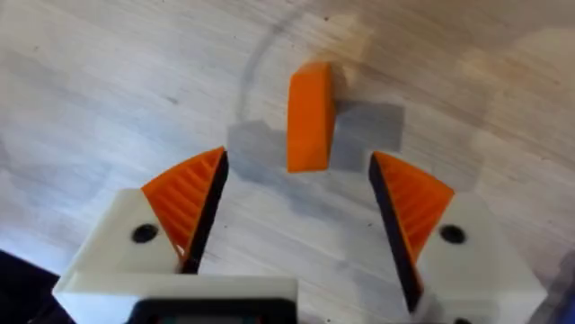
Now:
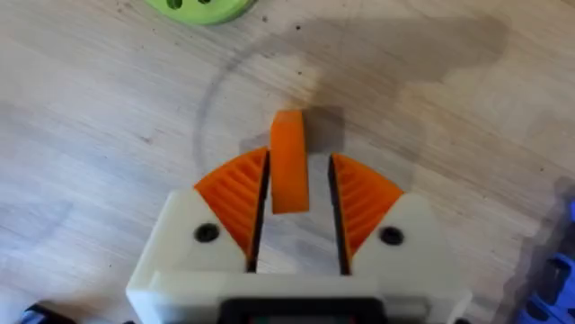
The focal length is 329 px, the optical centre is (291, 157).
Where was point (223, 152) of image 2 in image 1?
[248, 111]
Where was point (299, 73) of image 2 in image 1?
[326, 19]
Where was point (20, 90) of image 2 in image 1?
[55, 54]
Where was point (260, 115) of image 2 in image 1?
[286, 70]
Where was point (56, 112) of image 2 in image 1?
[88, 74]
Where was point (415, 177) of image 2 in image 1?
[460, 136]
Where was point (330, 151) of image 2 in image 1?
[362, 108]
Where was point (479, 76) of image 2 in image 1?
[544, 11]
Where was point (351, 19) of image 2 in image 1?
out of view
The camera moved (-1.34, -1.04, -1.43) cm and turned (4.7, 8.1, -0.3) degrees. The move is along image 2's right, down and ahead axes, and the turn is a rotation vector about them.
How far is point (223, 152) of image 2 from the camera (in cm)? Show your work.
Match in image 1: (248, 111)
Lens distortion: small
Corrected for the turn = (248, 111) rotated by (-4.7, -8.1, 0.3) degrees = (200, 137)
Parallax in x = 200 − 223 = -23 px
Pixels from centre = 200 − 291 = -91 px
Depth = (focal length × move right − pixels from centre × move ahead) / parallax = (329 × (-1.34) − (-91) × (-1.43)) / (-23) = (-440.86 − 130.13) / (-23) = -570.99 / (-23) = 24.8 cm
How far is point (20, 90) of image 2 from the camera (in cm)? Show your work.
Match in image 1: (55, 54)
Lens distortion: small
Corrected for the turn = (55, 54) rotated by (-4.7, -8.1, 0.3) degrees = (-16, 71)
Parallax in x = -16 − 20 = -36 px
Pixels from centre = -16 − 291 = -307 px
Depth = (focal length × move right − pixels from centre × move ahead) / parallax = (329 × (-1.34) − (-307) × (-1.43)) / (-36) = (-440.86 − 439.01) / (-36) = -879.87 / (-36) = 24.4 cm
